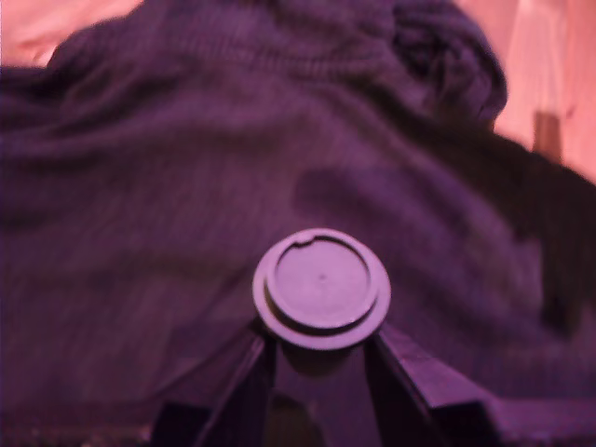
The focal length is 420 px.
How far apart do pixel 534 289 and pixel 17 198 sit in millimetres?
265

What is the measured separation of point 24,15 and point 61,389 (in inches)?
12.33

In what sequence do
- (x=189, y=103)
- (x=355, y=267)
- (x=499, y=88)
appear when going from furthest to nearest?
(x=499, y=88), (x=189, y=103), (x=355, y=267)

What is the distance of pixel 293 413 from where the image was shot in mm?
177

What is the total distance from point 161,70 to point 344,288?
0.196m

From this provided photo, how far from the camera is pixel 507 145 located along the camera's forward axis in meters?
0.242

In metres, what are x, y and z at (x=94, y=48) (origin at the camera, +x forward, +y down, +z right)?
(0.251, -0.106, -0.122)

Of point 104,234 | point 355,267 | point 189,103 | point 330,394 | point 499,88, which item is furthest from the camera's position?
point 499,88

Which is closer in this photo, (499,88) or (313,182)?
(313,182)

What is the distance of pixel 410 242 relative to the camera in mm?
216

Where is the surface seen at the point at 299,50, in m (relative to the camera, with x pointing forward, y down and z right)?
(0.253, -0.106, -0.001)

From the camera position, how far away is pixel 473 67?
26.1cm

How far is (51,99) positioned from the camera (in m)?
0.250

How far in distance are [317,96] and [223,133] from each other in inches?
2.29

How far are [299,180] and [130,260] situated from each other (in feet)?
0.312

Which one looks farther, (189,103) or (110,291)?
(189,103)

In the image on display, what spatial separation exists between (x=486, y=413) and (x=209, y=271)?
0.552 feet

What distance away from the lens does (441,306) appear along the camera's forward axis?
0.668ft

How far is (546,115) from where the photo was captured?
0.306 m

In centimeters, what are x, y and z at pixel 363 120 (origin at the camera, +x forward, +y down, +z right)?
(24.0, -6.1, 3.6)

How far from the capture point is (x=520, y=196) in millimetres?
239

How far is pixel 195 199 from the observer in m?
0.223

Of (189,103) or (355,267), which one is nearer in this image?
(355,267)
